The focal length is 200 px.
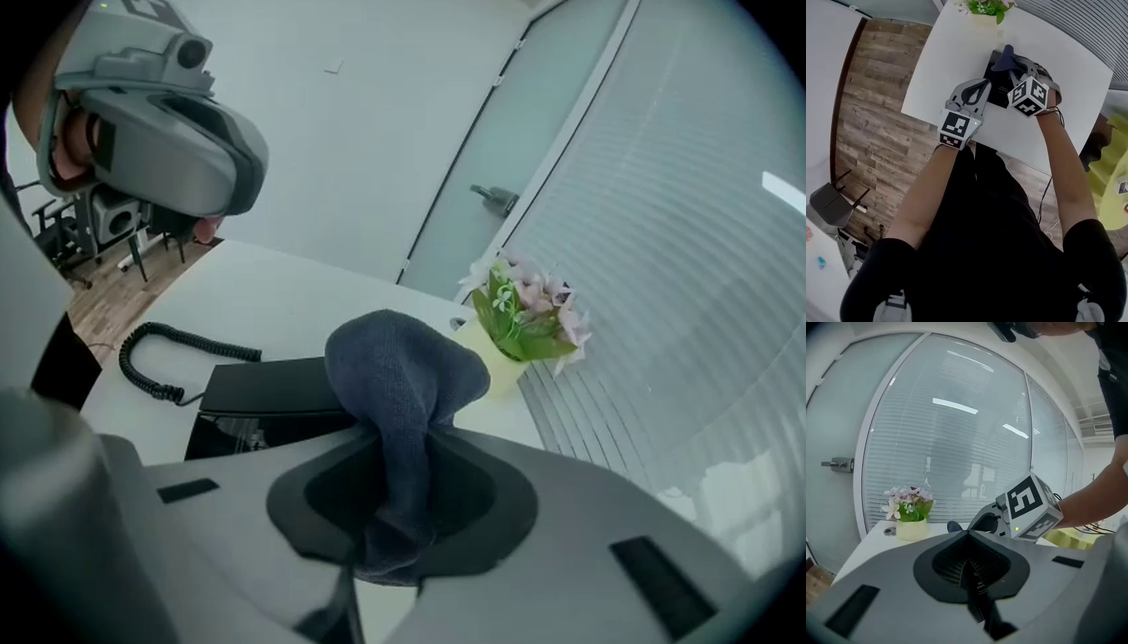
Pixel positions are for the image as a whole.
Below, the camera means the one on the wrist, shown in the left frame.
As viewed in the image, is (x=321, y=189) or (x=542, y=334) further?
(x=321, y=189)

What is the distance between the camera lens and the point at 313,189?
116.1 cm

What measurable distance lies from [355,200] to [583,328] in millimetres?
1432

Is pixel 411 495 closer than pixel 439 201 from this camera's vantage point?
Yes

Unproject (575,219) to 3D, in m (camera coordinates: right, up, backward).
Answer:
(0.349, 0.208, -0.309)

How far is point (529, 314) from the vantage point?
9.75 inches

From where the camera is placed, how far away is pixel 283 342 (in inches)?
8.85

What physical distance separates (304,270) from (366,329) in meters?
0.298

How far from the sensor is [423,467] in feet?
0.290

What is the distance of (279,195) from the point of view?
1163 millimetres

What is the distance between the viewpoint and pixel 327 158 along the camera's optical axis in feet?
3.417

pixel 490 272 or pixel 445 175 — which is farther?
pixel 445 175

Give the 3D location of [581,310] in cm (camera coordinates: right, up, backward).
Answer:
(30.7, 2.0, -28.2)

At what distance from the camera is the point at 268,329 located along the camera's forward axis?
8.97 inches

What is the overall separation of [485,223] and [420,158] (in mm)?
847

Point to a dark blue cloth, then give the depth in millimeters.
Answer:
(401, 375), 98 millimeters

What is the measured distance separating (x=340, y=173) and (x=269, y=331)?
1341 millimetres

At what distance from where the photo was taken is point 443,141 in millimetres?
1001

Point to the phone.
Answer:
(277, 387)
